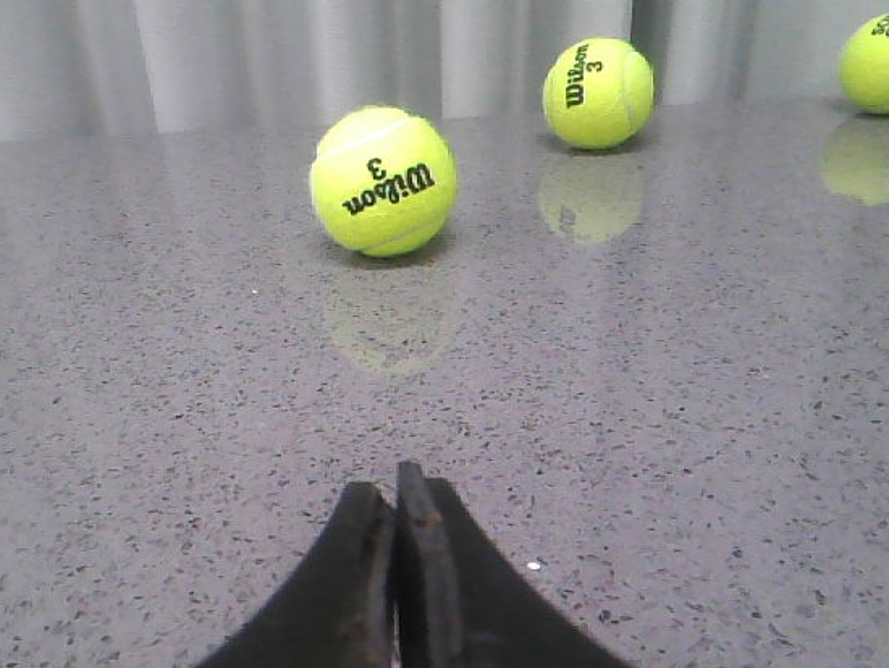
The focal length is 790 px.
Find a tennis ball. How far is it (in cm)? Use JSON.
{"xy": [382, 178], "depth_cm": 34.3}
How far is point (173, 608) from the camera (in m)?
0.192
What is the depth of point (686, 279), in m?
0.335
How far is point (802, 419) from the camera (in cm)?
24.2
